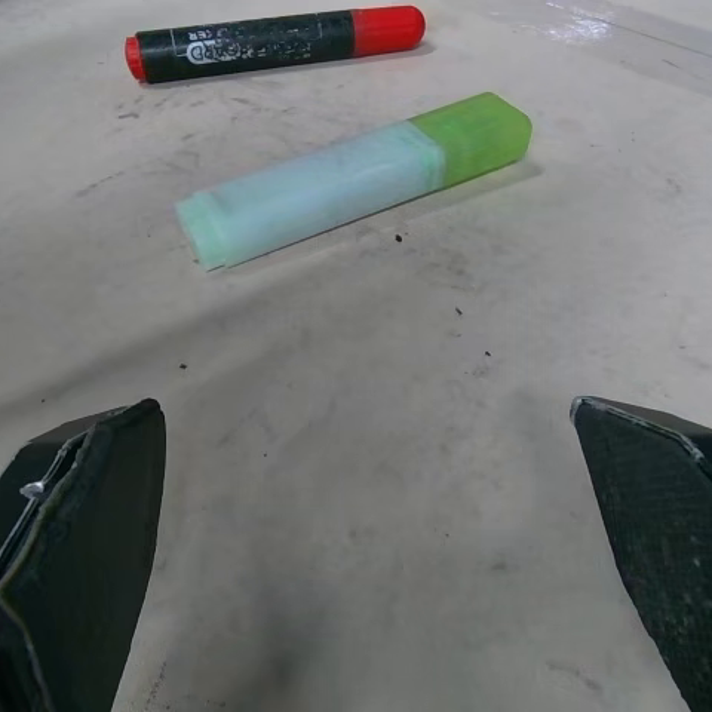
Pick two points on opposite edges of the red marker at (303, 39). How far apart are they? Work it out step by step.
Physical size ≈ 12.2 cm
Opposite edges: (127, 59), (425, 26)
Size in pixels = √((425 − 127)² + (59 − 26)²) = 300 px
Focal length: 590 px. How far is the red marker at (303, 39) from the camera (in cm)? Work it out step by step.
Distance = focal length × physical size ÷ size in pixels = 590 × 12.2 ÷ 300 = 24.0 cm
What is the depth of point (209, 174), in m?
0.191
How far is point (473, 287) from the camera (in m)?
0.152
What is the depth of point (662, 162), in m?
0.185
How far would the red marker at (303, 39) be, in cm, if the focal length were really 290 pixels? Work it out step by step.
Distance = focal length × physical size ÷ size in pixels = 290 × 12.2 ÷ 300 = 11.8 cm
